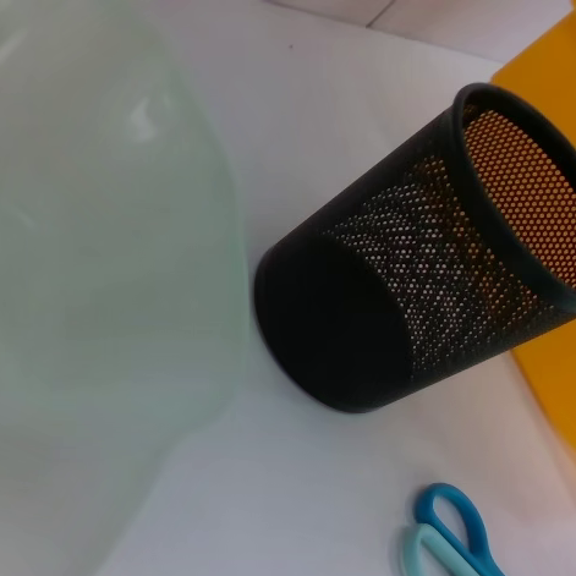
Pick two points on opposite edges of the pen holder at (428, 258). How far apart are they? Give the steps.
Real size ≈ 7.6 cm
Opposite edges: (361, 177), (506, 351)
Apparent size = √((506 - 361)² + (351 - 177)²) = 226 px
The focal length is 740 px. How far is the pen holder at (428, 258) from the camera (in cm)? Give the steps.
Distance = focal length · real size / apparent size = 740 · 7.6 / 226 = 24.9 cm
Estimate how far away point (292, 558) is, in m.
0.245
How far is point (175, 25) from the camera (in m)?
0.342
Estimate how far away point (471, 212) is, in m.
0.215
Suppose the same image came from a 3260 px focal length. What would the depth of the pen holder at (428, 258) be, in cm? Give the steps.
Distance = focal length · real size / apparent size = 3260 · 7.6 / 226 = 109.6 cm
